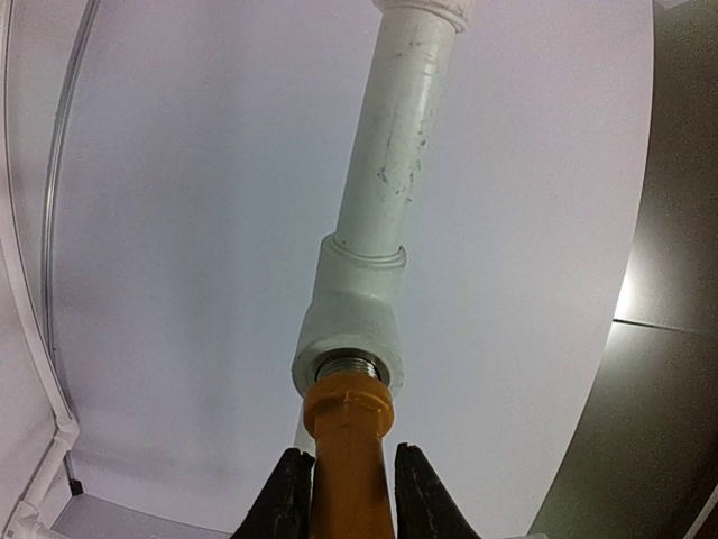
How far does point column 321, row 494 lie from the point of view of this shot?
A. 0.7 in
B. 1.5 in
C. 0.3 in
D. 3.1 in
D

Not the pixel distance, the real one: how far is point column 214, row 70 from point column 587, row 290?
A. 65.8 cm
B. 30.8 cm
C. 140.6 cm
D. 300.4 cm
A

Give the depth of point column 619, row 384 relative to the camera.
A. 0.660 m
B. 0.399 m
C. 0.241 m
A

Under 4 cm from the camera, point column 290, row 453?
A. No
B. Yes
A

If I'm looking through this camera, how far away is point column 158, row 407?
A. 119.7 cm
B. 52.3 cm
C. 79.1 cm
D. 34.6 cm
B

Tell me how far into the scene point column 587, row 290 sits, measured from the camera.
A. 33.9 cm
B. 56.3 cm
B

